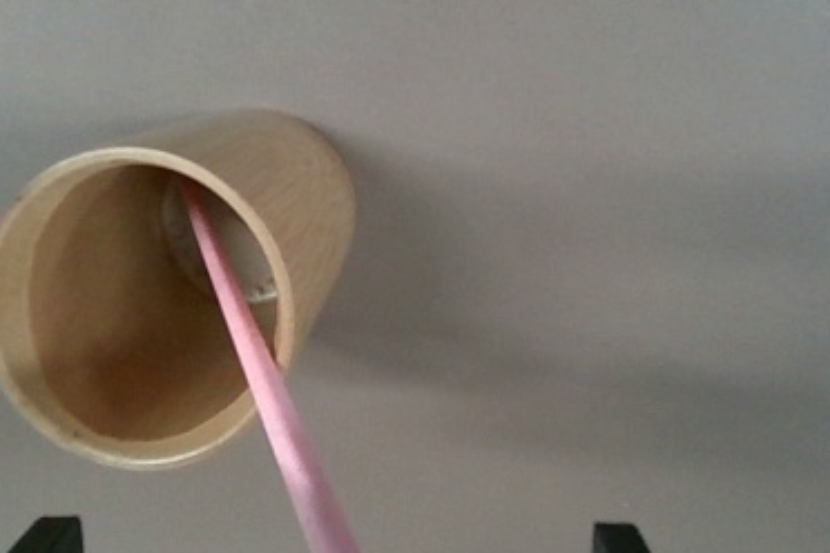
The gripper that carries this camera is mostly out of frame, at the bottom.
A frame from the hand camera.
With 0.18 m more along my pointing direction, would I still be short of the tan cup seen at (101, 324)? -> No
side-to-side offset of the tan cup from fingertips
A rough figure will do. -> 0.08 m to the left
